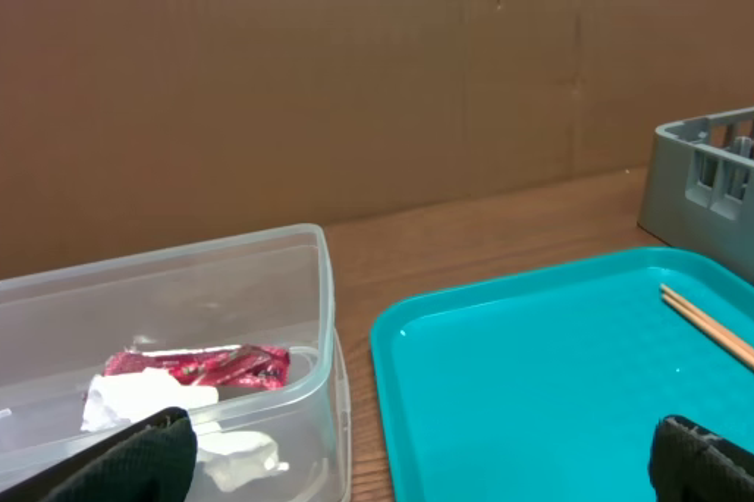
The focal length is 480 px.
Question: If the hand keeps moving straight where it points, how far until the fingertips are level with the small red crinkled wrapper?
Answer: around 19.4 centimetres

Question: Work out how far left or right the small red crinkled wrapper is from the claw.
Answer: left 13.2 centimetres

